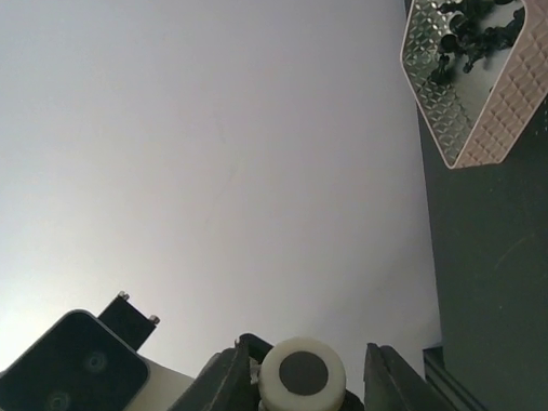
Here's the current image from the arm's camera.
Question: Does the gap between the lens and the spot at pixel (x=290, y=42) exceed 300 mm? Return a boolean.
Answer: True

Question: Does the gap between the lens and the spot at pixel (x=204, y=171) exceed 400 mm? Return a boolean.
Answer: True

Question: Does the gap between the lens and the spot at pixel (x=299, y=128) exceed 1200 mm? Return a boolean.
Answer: False

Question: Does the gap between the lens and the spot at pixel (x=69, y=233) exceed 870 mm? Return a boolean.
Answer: False

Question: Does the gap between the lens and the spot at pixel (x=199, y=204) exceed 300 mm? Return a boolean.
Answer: True

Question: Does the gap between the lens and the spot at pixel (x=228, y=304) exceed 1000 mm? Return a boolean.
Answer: False

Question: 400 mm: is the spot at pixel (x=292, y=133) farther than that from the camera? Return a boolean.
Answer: True

